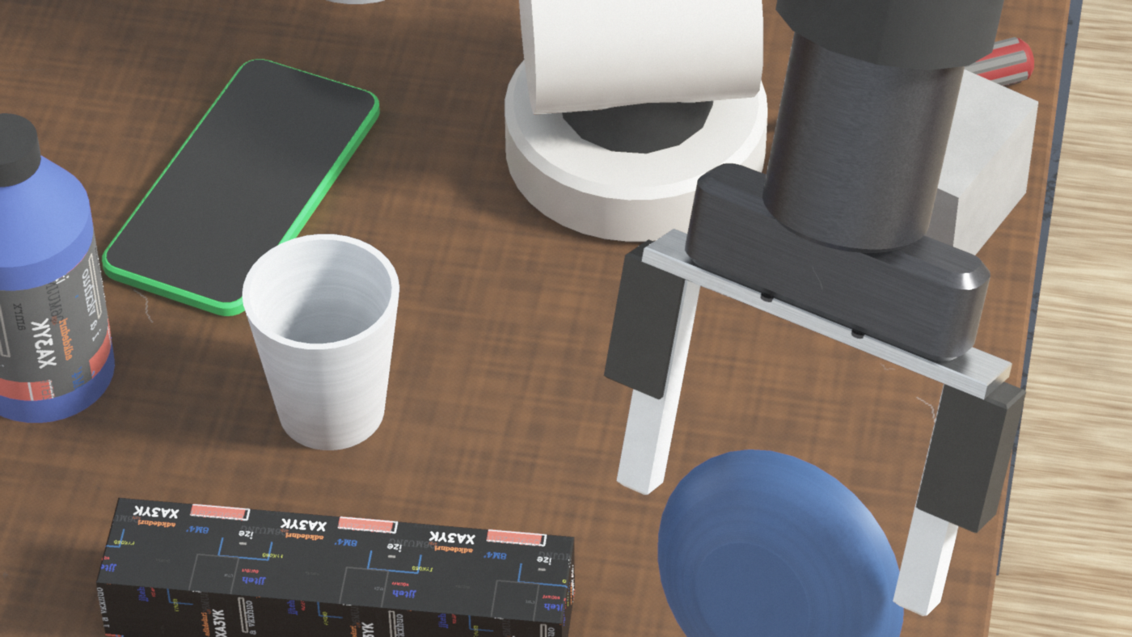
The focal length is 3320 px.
what depth is the phone seen at (240, 184) at
=> roughly 1.53 m
What depth would a depth sensor at the camera report for the surface at (491, 512)?
=> roughly 1.41 m
What distance is the cup seen at (324, 310) from the camera at?
=> roughly 1.44 m
Quick one: depth of the box seen at (326, 576)?
=> roughly 1.34 m
What depth would a depth sensor at the camera report for the surface at (971, 238)?
=> roughly 1.49 m
Could you estimate how far the surface at (82, 434) is from the camera?
=> roughly 1.44 m
What's the depth to the surface at (1114, 487)?
=> roughly 2.48 m
